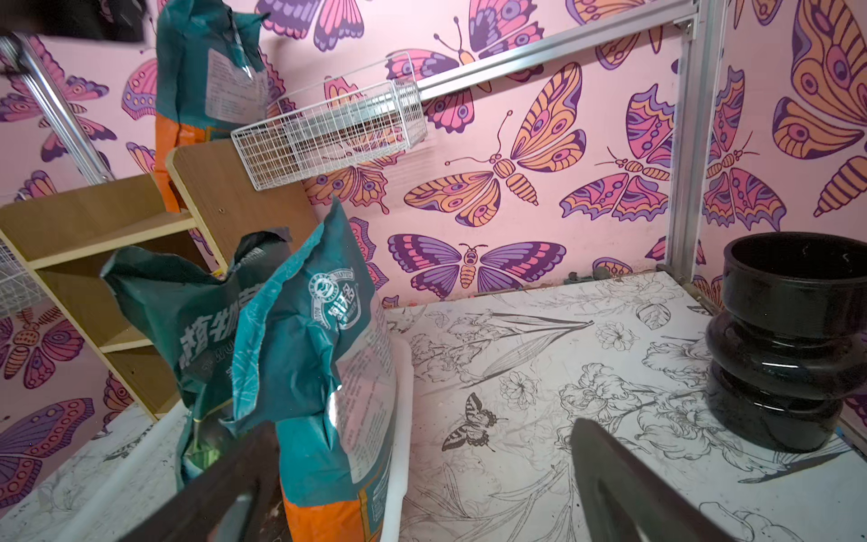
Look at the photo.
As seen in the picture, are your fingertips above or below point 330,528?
The fingertips appear above point 330,528 in the picture.
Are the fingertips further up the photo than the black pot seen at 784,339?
No.
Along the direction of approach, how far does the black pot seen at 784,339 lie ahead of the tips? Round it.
Still 0.15 m.
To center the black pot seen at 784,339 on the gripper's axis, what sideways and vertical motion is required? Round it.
Go 0.31 m to the right and 0.09 m down.
